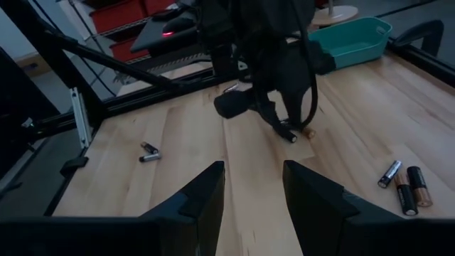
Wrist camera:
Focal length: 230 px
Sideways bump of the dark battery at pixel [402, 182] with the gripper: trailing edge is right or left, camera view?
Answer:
Left.
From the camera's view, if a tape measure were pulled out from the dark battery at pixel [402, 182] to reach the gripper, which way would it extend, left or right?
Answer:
Left.
